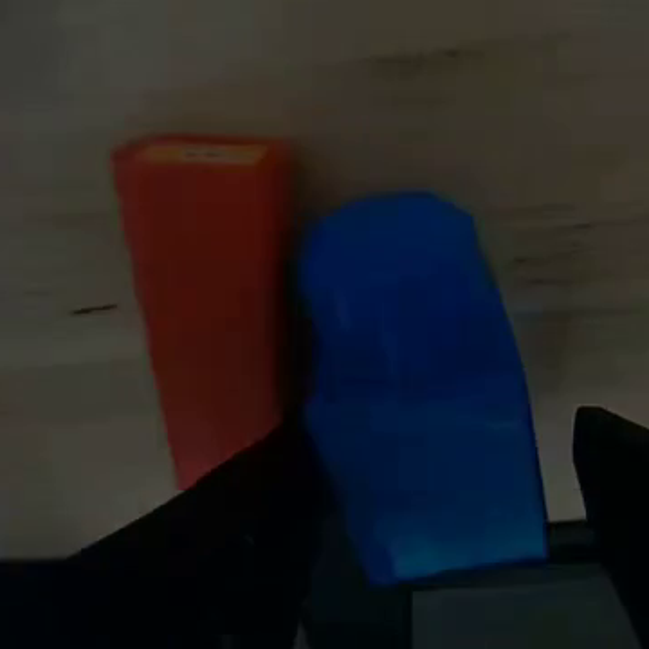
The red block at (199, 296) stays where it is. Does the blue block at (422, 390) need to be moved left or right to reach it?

Left.

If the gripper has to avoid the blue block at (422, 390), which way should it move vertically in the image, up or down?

Down.

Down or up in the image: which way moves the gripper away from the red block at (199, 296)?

Down.

